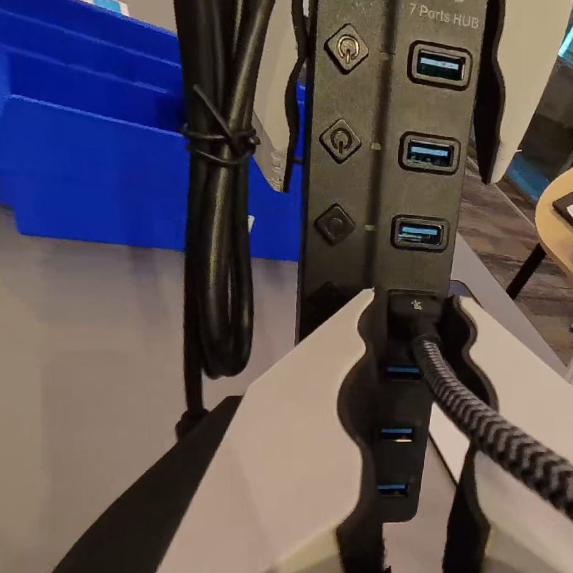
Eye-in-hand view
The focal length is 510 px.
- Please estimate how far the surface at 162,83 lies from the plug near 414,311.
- Straight line: 48.9 centimeters.
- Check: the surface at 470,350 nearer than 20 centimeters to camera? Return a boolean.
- true
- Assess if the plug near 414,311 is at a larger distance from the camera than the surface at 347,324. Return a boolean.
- true
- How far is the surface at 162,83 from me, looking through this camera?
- Somewhere near 56.5 centimeters.
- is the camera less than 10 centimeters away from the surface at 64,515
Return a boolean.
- false
